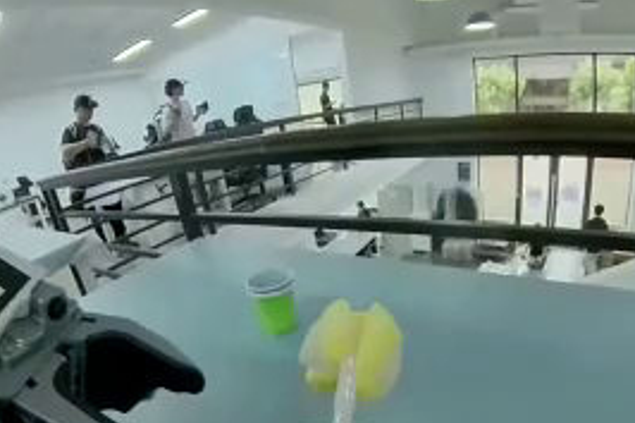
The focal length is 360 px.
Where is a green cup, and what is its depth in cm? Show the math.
Position in the image: (270, 290)
Endpoints: (267, 268), (275, 332)
Size in pixels = sqrt((275 - 267)^2 + (332 - 268)^2) = 64 px
Physical size: about 10.0 cm
Distance from the camera = focal length * physical size / size in pixels = 360 * 10.0 / 64 = 56.2 cm
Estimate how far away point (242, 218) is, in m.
1.125
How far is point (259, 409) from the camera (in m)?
0.410
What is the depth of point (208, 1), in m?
3.215
